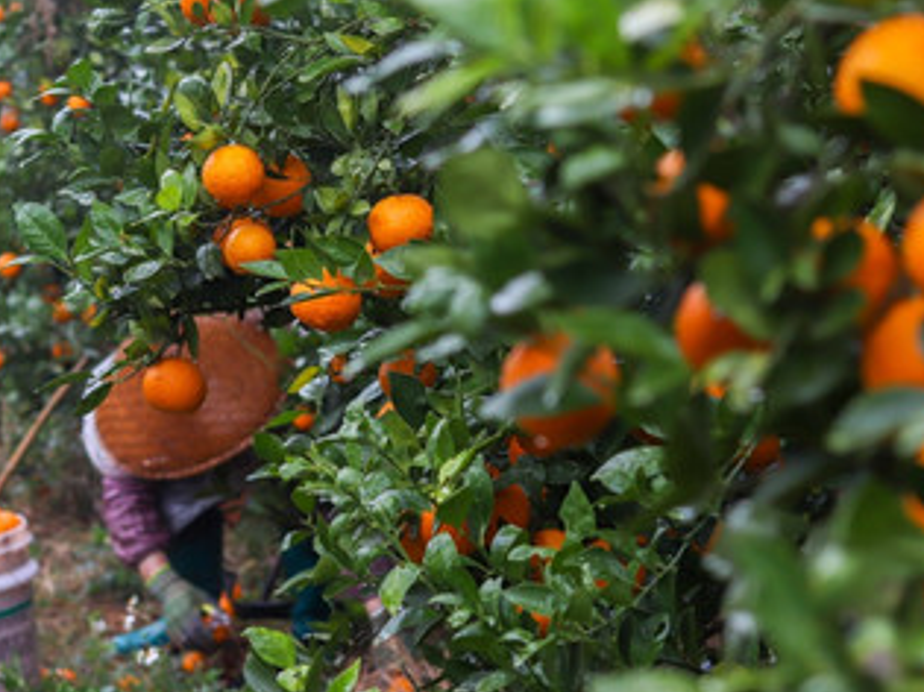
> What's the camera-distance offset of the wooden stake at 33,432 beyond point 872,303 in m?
2.4 meters.
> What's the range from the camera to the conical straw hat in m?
I'd estimate 4.2 meters.
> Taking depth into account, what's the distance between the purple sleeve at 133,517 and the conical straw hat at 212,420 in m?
Estimated: 0.3 meters.
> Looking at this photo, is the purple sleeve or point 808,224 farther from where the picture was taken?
That would be the purple sleeve.
